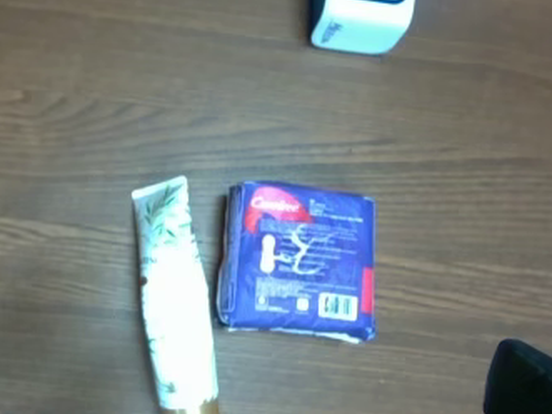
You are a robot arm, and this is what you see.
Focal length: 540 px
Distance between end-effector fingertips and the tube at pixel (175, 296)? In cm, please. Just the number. 35.1
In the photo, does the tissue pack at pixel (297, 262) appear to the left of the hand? No.
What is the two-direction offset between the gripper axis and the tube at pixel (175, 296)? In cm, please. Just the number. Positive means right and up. (-1.6, -20.7)
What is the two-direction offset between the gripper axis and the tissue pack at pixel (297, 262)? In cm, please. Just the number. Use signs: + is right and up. (8.5, -19.0)
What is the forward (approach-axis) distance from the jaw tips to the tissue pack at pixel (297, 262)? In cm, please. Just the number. 30.5
